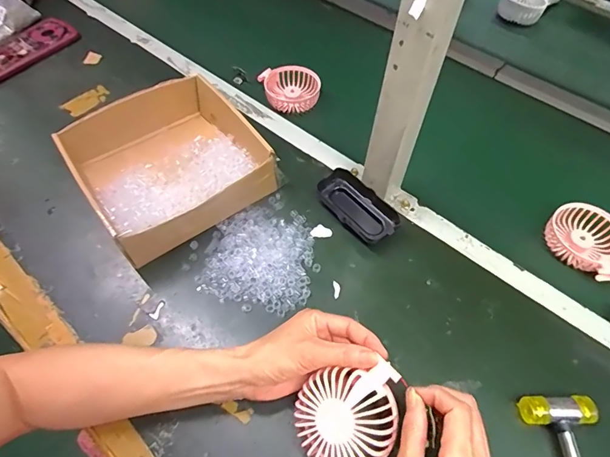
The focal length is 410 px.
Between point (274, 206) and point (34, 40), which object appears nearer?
point (274, 206)

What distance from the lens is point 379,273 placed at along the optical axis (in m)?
0.473

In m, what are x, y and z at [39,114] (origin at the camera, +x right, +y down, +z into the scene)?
(-0.396, -0.170, 0.610)

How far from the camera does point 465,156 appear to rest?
590 mm

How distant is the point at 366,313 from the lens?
1.470 feet

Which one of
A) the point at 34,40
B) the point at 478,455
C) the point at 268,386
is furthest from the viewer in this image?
the point at 34,40

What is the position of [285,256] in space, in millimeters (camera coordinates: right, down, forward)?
(-22, 32, 463)

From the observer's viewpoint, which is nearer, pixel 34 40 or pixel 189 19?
pixel 34 40

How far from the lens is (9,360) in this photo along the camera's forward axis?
0.348m

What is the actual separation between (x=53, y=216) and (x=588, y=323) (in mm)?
657

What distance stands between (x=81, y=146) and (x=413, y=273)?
0.448 meters

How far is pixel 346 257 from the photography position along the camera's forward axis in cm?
48.4

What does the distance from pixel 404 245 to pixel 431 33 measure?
0.768 ft

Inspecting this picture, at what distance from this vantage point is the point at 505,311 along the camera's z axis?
445 millimetres

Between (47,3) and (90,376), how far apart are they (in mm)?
741

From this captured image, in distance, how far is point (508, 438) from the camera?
384 mm

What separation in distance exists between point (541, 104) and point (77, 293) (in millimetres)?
779

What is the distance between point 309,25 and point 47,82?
563 mm

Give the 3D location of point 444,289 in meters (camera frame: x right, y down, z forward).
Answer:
(0.157, 0.069, 0.461)

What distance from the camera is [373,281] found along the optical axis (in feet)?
1.536

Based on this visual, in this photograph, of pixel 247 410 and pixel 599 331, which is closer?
pixel 247 410

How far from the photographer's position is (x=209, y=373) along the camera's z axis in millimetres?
353

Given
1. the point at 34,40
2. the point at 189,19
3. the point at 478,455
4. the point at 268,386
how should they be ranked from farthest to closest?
the point at 189,19 > the point at 34,40 > the point at 268,386 > the point at 478,455
